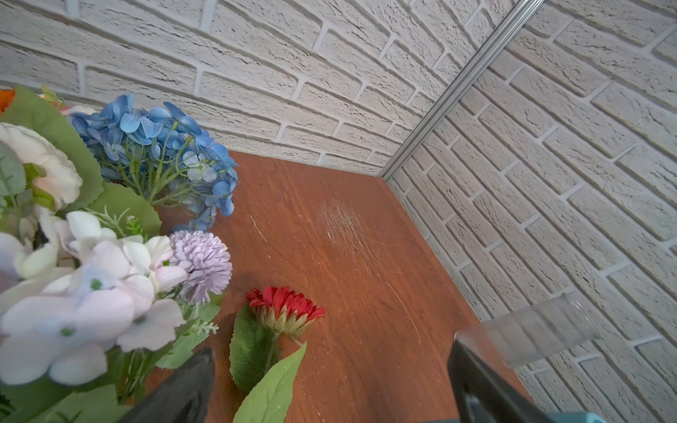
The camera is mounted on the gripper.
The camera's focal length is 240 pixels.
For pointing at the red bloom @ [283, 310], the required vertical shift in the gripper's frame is down.
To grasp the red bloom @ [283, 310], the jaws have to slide left.
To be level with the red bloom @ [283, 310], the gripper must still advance 5.2 in.
